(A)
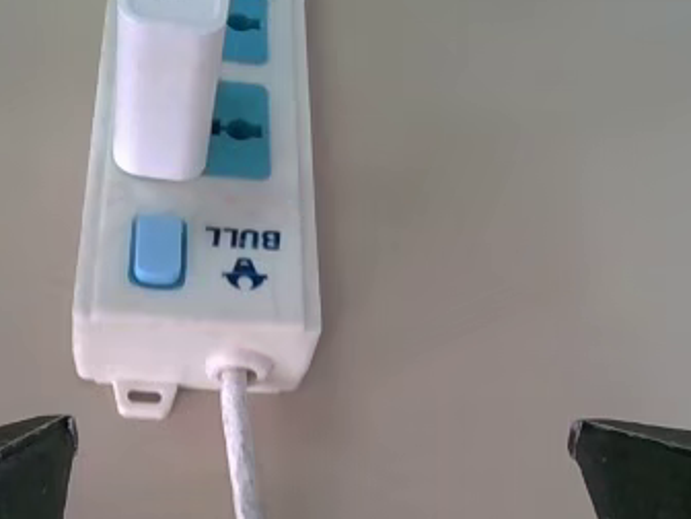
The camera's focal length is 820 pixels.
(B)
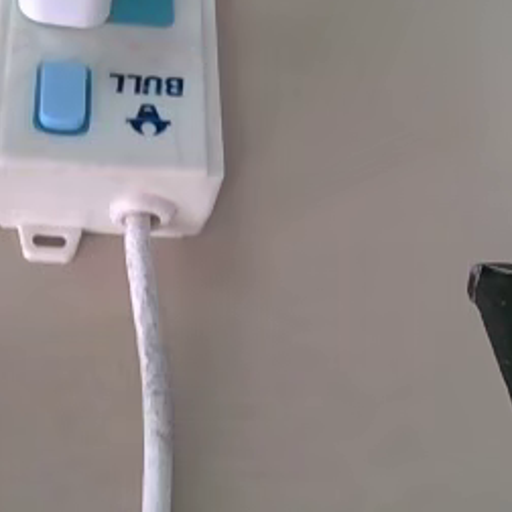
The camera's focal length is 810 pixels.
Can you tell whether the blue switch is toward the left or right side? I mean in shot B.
left
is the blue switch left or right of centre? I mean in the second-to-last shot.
left
